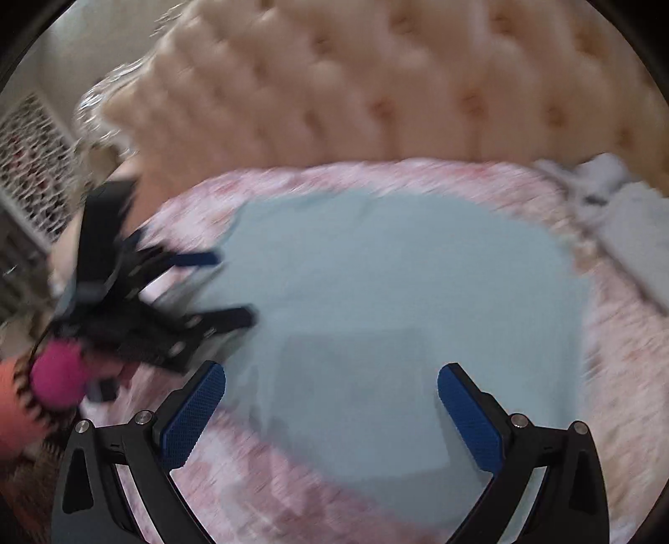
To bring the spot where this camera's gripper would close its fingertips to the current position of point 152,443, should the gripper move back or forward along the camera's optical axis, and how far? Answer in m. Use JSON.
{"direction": "back", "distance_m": 0.076}

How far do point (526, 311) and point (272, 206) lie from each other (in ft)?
0.96

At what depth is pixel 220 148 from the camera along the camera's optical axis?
51.3cm

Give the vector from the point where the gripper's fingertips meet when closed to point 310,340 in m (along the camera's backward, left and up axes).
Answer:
(-0.042, 0.015, 0.002)

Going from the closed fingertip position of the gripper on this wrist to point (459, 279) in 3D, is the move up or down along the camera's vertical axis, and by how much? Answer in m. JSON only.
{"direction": "up", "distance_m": 0.043}

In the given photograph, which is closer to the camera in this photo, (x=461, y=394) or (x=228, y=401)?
(x=461, y=394)

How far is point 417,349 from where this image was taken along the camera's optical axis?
0.14m

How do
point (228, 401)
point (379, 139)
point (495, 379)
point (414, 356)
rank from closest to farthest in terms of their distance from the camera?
point (495, 379) → point (414, 356) → point (228, 401) → point (379, 139)

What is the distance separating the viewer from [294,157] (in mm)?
469

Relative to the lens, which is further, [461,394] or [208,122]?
[208,122]

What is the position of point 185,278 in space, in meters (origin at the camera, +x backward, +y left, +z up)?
(-0.290, 0.185, 0.013)

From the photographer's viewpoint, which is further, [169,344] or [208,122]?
[208,122]

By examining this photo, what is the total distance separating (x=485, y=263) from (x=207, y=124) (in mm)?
623

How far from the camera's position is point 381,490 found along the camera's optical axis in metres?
0.10

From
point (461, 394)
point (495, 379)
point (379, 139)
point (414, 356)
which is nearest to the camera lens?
point (461, 394)

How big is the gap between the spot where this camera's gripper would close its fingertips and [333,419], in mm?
40

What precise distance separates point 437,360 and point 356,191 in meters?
0.22

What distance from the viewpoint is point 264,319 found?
0.641 ft

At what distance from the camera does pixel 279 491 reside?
12.0 cm

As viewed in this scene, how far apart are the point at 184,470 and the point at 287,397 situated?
12.1 centimetres

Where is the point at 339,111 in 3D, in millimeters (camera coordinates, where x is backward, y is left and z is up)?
(-351, -14, 292)

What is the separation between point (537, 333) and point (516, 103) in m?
0.33

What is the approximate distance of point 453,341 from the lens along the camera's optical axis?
0.447 feet

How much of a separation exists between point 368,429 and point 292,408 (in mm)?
50

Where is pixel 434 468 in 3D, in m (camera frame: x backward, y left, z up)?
(-0.101, -0.053, -0.091)

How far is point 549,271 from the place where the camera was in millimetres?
137

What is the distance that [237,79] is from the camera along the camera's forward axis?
0.35 m
